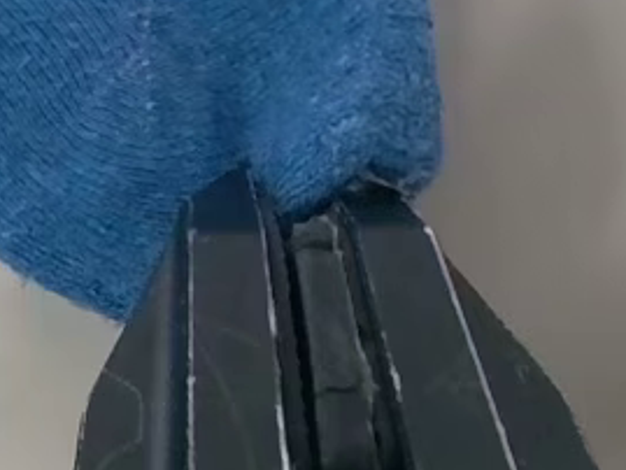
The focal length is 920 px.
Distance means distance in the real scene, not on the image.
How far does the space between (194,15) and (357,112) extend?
2.6cm

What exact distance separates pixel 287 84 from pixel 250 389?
3.9 cm

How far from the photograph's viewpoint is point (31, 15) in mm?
102

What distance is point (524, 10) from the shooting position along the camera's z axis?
10.7 centimetres

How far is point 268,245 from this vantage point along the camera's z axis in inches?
3.11

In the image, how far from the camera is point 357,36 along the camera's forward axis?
0.298 feet

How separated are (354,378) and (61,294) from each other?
4.5 centimetres

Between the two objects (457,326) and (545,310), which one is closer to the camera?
(457,326)

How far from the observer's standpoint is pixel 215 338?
0.222ft

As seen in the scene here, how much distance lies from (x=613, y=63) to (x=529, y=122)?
0.039 ft

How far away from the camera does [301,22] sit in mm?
95

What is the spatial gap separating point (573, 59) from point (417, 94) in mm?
26

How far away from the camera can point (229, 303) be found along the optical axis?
7.1 cm

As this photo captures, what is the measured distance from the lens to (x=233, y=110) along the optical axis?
0.321ft

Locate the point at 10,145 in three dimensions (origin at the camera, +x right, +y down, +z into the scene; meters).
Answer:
(-0.034, -0.010, 0.101)

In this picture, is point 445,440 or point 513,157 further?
point 513,157

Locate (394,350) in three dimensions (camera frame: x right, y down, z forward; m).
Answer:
(0.006, 0.008, 0.069)

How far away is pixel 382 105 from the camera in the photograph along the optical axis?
0.285 ft

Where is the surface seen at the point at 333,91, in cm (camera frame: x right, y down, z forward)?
(0.2, -1.4, 8.9)
